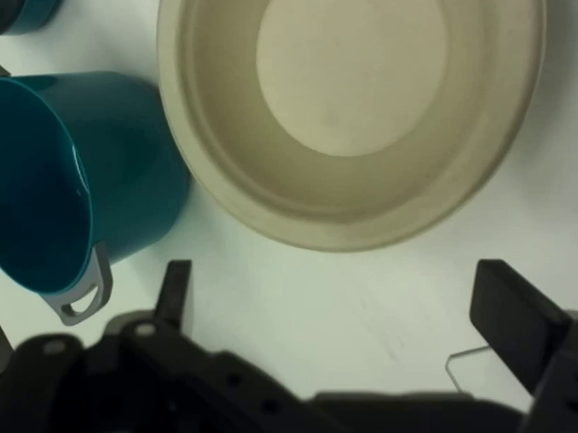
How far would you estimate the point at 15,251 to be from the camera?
28.8cm

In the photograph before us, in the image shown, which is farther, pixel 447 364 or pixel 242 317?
pixel 242 317

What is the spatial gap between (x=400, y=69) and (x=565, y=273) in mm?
104

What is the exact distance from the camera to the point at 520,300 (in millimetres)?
140

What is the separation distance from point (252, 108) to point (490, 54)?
11.5 cm

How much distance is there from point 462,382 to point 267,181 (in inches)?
5.07

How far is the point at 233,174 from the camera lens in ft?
0.791

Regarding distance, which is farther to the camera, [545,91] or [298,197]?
[298,197]

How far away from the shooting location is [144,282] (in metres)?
0.340

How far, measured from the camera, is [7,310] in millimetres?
445

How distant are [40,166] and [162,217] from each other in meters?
0.102

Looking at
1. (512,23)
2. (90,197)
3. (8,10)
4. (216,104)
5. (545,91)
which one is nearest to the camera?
(512,23)

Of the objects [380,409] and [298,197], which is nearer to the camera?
[380,409]

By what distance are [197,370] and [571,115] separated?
173 mm

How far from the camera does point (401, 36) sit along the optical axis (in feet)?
0.715

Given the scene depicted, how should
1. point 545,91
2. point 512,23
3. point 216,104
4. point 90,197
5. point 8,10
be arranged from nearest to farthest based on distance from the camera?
point 512,23 < point 545,91 < point 90,197 < point 216,104 < point 8,10

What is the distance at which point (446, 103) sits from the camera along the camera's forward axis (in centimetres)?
20.5

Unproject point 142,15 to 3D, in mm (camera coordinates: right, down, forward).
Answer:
(-82, -113, 282)

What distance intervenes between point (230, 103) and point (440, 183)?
0.363 ft

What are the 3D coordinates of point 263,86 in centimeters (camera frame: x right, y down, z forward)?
(-1.3, -6.4, 25.4)

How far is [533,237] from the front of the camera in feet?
0.719

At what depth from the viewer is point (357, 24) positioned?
0.739 ft

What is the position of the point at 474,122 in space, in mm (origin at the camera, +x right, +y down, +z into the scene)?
(61, -31, 181)
